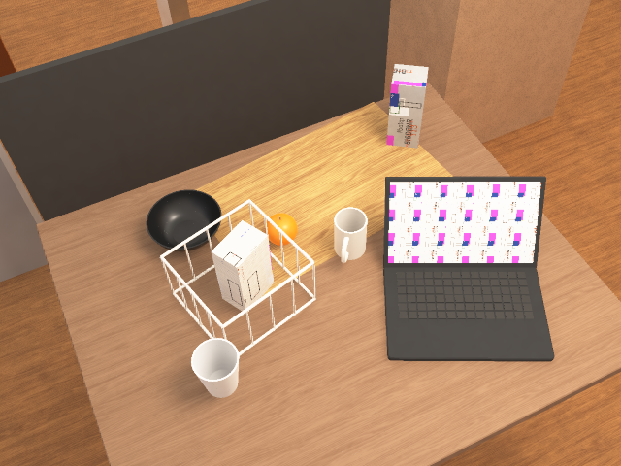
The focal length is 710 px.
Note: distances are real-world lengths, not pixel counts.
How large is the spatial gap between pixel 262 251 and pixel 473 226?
43.2 centimetres

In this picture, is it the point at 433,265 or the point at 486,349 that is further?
the point at 433,265

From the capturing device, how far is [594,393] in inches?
85.54

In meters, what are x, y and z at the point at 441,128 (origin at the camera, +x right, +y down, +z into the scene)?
(0.319, -0.255, 1.725)

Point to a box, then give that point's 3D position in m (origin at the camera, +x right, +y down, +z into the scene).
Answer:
(244, 265), at (-0.123, 0.060, 1.313)

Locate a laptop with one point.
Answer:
(464, 269)

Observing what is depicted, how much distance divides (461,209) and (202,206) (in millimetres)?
563

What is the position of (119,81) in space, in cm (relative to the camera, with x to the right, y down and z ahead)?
(-45.4, -36.2, 168.5)

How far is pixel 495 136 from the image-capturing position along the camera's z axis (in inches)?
111.10

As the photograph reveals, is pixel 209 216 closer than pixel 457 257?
No

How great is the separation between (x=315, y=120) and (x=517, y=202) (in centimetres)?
83.3

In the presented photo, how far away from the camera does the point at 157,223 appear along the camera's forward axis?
5.056 feet

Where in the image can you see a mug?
[350,241]

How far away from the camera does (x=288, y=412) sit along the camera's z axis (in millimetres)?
1299

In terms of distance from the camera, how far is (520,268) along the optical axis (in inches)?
57.43

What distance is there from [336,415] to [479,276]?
418mm

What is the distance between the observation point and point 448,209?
142.0 centimetres

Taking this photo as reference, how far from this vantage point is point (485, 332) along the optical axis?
4.501 ft

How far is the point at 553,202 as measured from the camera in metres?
2.63

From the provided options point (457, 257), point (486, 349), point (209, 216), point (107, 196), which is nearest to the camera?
point (486, 349)
